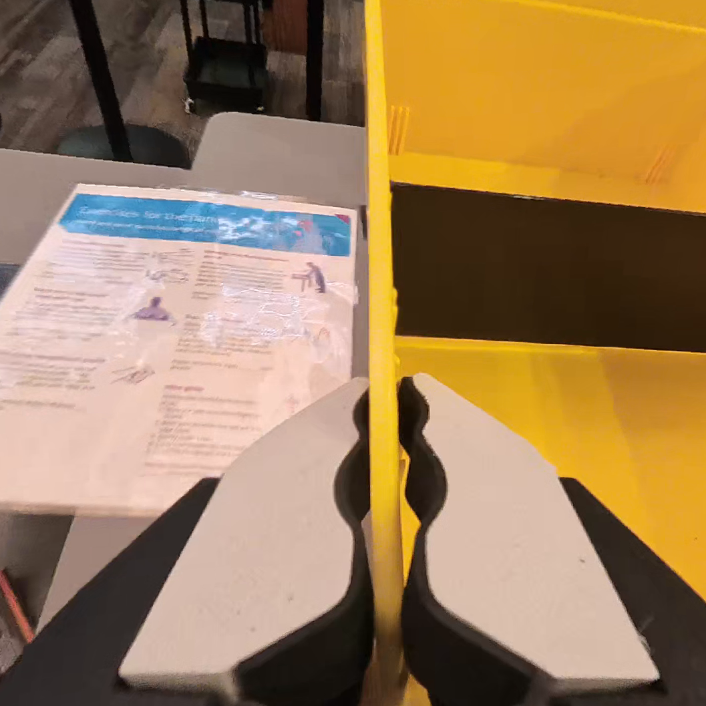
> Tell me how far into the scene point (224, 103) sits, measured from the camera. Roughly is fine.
215cm
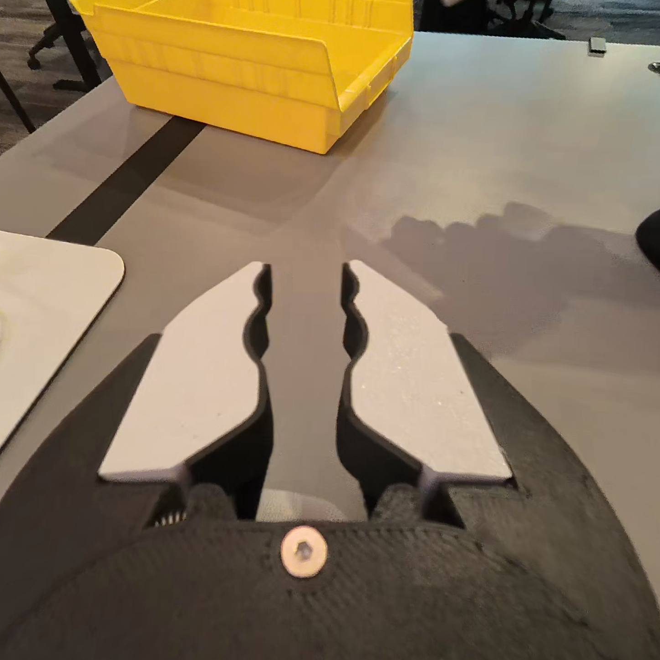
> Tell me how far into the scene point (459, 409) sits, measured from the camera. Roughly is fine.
8cm
